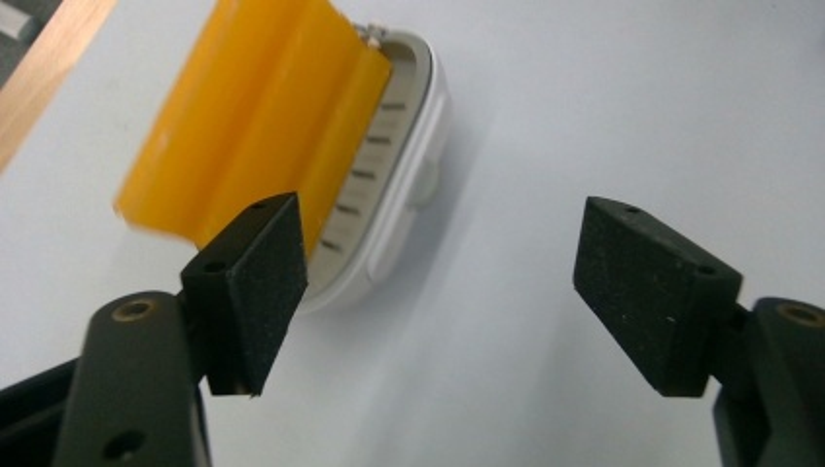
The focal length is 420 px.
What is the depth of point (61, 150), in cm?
24.8
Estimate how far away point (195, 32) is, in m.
0.256
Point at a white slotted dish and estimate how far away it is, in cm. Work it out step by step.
Pixel: (390, 183)
Opposite edges: (347, 305), (429, 49)
Size in pixels = √((429 − 347)² + (305 − 49)²) = 269 px
True size ≈ 11.6 cm
Depth = focal length × true size / size in pixels = 420 × 11.6 / 269 = 18.1 cm
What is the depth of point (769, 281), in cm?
19.4
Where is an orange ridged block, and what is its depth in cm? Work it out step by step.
Pixel: (255, 117)
Opposite edges: (174, 89), (350, 161)
Size in pixels = √((350 − 174)² + (161 − 89)²) = 190 px
True size ≈ 7.3 cm
Depth = focal length × true size / size in pixels = 420 × 7.3 / 190 = 16.1 cm
